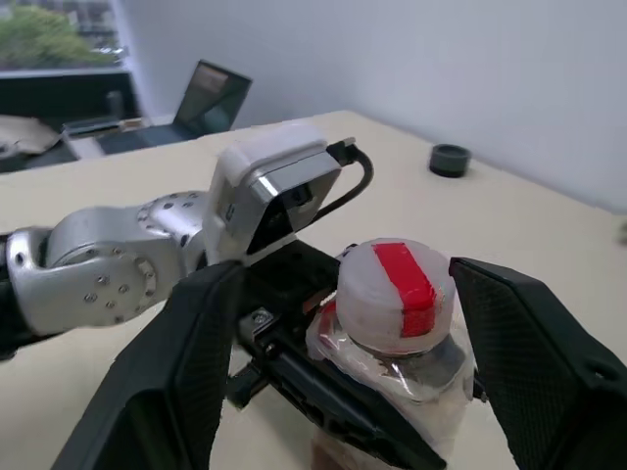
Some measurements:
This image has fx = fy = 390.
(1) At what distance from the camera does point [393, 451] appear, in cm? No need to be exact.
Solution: 13 cm.
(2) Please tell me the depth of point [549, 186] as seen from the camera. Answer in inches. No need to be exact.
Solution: 26 in.
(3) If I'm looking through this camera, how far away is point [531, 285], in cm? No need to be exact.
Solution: 8 cm.
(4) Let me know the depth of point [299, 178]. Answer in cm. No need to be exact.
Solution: 15 cm.
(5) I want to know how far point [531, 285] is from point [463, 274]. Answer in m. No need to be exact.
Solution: 0.02 m.
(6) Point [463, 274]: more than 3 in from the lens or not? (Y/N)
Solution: Y.
